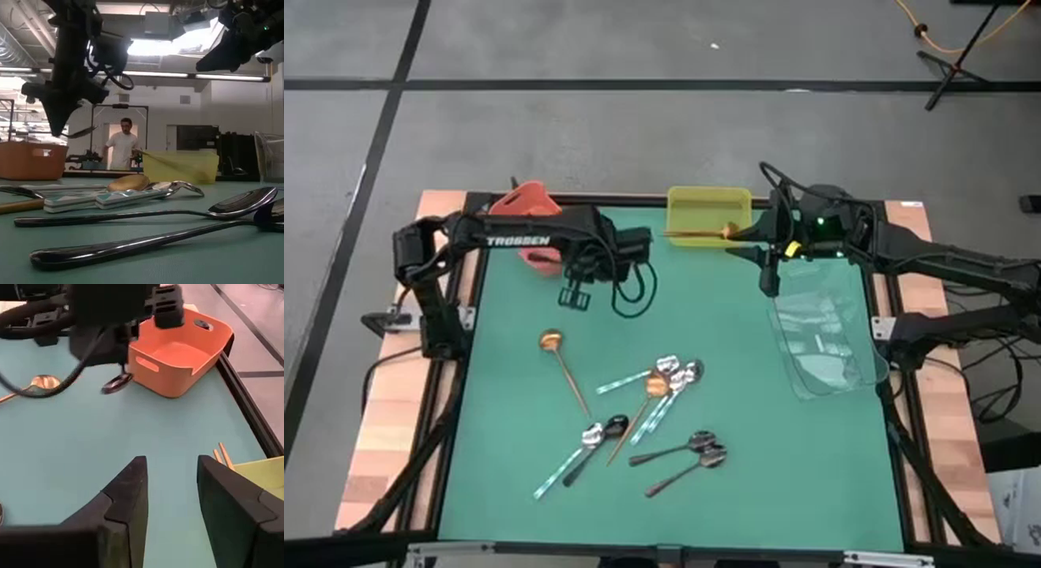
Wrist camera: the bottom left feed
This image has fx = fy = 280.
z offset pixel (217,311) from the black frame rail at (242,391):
80.3 inches.
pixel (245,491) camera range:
2.9 inches.
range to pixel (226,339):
21.0 inches.
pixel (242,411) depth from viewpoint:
18.9 inches.
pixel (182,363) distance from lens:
22.3 inches.
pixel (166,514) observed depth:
13.7 inches.
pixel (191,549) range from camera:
12.6 inches.
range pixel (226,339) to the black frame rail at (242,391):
4.4 inches.
